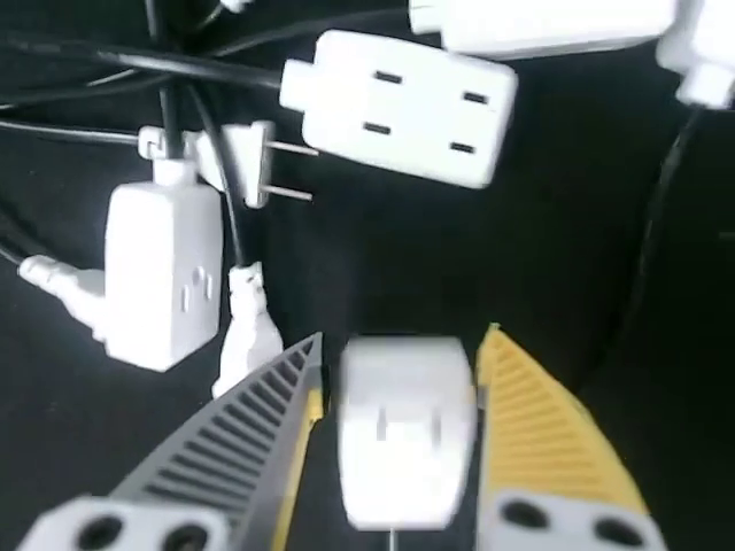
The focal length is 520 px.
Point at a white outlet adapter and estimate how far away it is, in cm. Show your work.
Position in the image: (392, 103)
Edge pixels: (283, 78), (505, 131)
Size in pixels = √((505 - 283)² + (131 - 78)²) = 228 px
Actual size ≈ 5.6 cm
Distance from the camera = focal length · actual size / size in pixels = 520 · 5.6 / 228 = 12.8 cm
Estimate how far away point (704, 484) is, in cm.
15.9
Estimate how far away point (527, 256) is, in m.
0.151
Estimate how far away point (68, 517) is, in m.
0.069
